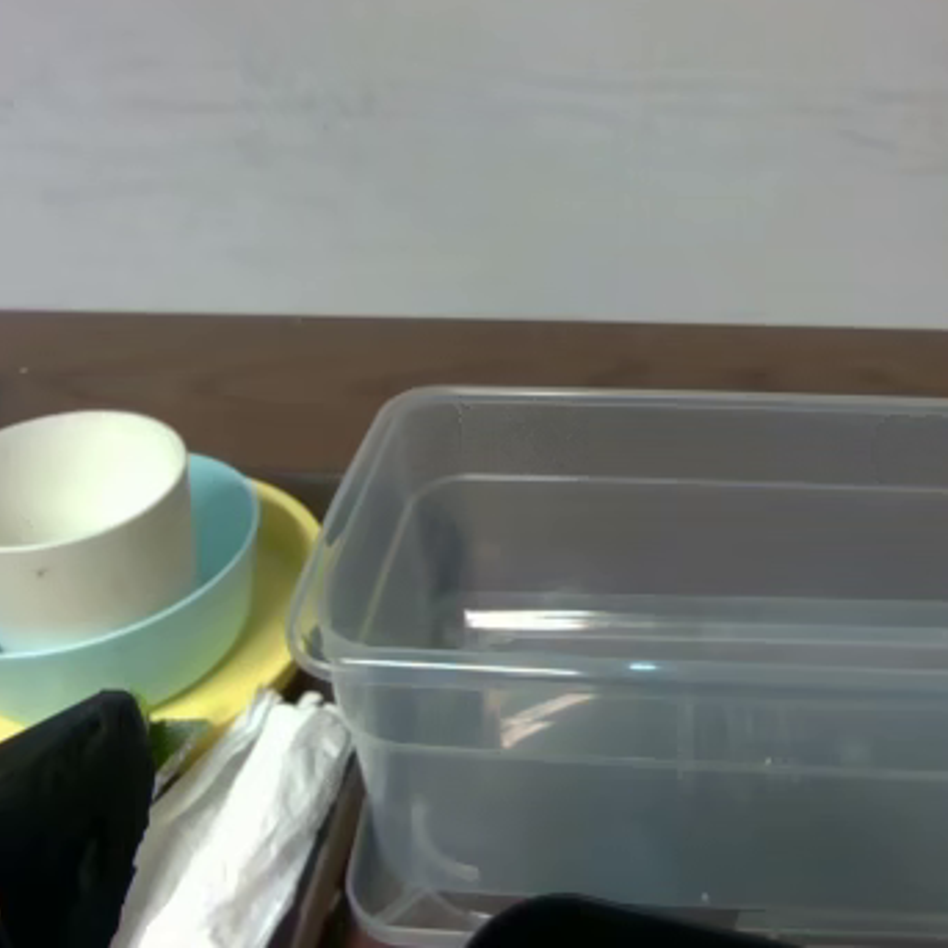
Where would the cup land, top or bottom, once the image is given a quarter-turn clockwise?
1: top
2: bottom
1
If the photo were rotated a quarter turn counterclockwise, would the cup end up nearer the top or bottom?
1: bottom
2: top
1
